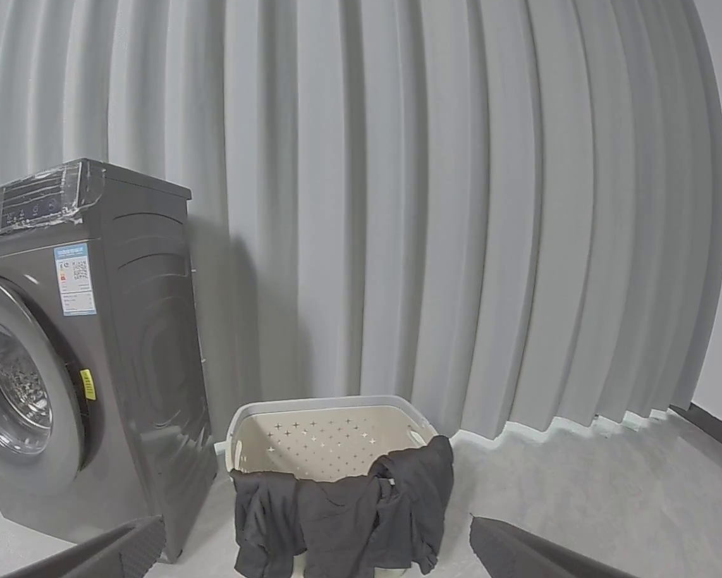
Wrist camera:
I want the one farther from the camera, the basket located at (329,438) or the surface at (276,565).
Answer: the basket located at (329,438)
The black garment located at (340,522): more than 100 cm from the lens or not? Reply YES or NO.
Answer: NO
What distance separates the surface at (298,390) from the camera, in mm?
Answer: approximately 1061 mm
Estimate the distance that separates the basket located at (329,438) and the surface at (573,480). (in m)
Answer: approximately 0.850 m
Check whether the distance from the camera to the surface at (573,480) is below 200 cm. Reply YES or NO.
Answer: YES
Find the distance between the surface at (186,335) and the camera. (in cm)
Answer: approximately 72.3 cm
